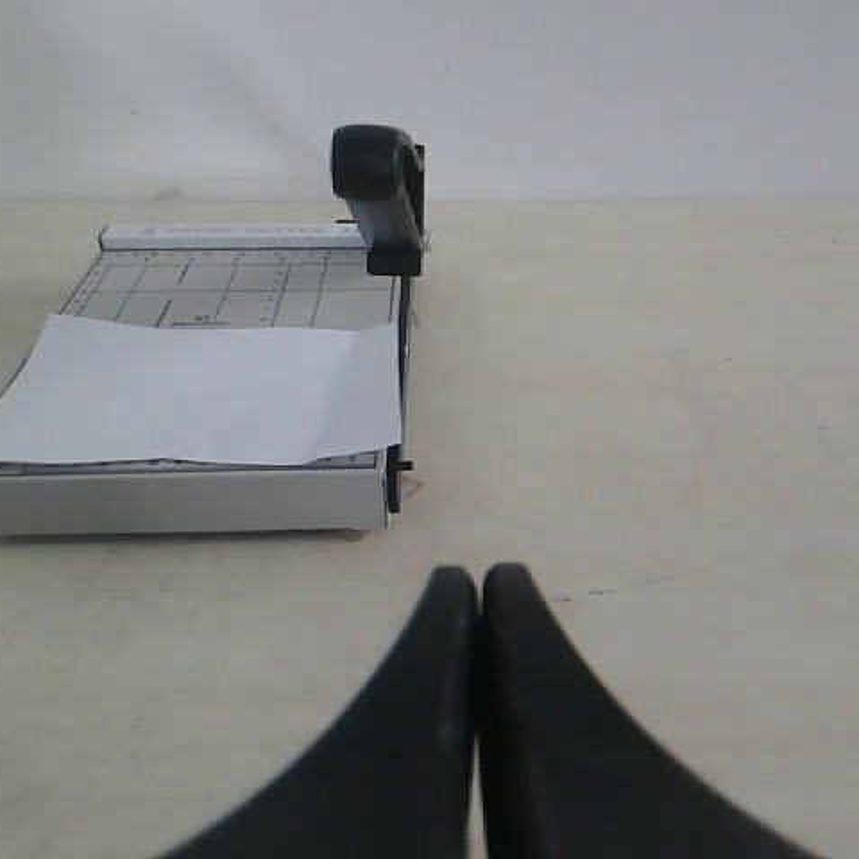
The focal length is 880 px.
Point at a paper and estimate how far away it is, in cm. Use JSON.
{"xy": [104, 392], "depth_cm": 40.4}
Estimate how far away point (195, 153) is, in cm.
65.7
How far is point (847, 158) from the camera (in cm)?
65.7
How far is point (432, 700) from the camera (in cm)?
8.3
